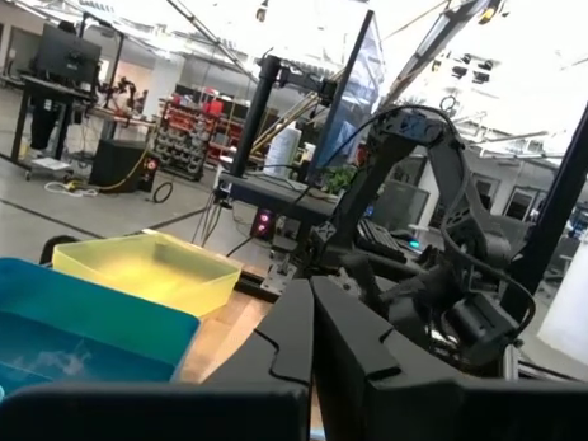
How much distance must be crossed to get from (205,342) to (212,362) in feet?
0.161

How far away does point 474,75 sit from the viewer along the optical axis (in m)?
4.689

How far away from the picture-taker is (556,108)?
14.845ft

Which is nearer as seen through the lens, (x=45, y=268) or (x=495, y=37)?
(x=45, y=268)

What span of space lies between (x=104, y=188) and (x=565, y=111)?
5113mm

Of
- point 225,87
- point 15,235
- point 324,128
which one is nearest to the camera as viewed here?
point 324,128

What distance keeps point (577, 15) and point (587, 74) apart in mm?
668

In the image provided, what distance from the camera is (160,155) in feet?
17.416

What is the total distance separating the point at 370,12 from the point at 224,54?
14.152ft

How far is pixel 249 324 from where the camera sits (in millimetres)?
674

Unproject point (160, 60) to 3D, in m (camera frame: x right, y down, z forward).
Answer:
(-1.725, -2.063, 5.194)

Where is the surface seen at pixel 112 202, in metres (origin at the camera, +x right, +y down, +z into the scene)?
(-1.946, -0.190, 4.279)

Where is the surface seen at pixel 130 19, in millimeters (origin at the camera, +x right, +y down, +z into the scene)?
(-2078, -2540, 5063)

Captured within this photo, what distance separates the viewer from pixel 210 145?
17.661 ft

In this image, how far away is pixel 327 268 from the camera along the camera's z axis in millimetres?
792

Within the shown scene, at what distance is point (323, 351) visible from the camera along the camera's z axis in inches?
3.34

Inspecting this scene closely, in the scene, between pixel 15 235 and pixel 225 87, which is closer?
pixel 15 235

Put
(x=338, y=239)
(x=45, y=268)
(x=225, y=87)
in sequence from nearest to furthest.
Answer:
(x=45, y=268)
(x=338, y=239)
(x=225, y=87)

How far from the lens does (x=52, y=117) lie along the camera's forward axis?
4.336 metres

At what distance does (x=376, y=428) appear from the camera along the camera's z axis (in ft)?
0.189

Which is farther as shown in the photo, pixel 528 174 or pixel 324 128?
pixel 528 174

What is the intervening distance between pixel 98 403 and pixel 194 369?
1.685 feet

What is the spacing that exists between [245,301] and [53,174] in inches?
177.07
